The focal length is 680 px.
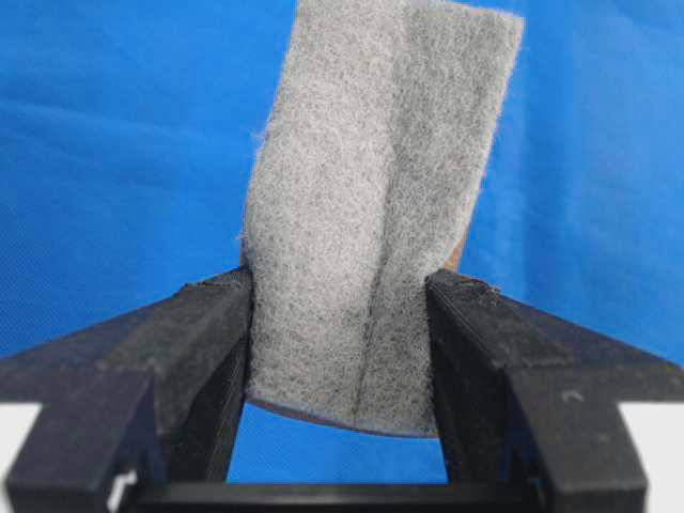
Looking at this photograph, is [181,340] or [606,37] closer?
[181,340]

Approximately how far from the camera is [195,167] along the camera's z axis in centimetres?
30.1

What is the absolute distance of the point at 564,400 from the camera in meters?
0.077

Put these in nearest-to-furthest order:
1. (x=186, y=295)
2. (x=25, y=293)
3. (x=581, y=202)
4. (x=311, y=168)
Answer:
(x=186, y=295), (x=311, y=168), (x=25, y=293), (x=581, y=202)

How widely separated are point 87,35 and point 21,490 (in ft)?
0.951

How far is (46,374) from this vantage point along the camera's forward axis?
0.278 feet

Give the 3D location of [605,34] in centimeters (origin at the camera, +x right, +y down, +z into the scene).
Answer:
(14.0, -11.1, 34.4)

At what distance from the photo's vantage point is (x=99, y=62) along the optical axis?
310 millimetres

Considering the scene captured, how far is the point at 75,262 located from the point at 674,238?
0.267 m

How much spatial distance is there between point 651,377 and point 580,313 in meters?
0.228

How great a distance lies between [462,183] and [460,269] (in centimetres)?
16.1

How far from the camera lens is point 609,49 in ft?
1.121

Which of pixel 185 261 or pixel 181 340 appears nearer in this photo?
pixel 181 340

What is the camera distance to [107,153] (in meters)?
0.298

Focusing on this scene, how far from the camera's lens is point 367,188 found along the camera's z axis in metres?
0.143

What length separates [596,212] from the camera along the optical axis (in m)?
0.313

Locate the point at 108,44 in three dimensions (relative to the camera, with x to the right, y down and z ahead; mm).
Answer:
(-103, -96, 314)

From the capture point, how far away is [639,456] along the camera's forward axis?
2.66 inches

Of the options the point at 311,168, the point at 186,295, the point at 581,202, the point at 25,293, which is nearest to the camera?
the point at 186,295

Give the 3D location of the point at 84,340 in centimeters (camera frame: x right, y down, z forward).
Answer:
(-3.8, 1.4, 10.4)

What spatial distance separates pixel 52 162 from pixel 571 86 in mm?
245

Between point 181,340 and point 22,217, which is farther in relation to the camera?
point 22,217

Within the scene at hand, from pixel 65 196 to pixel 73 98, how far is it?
4.7cm
